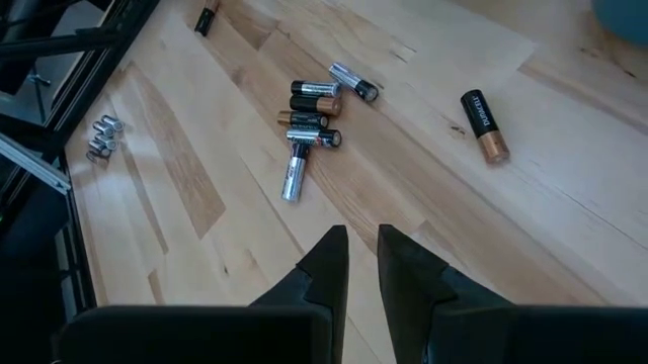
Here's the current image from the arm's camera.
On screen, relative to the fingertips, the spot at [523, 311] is lower.
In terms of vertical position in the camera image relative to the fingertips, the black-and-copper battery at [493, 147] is further up.
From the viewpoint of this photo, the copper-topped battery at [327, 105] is 272mm away.
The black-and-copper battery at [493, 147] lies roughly 133mm from the fingertips.
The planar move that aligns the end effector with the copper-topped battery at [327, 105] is 12mm to the left and 23mm up.
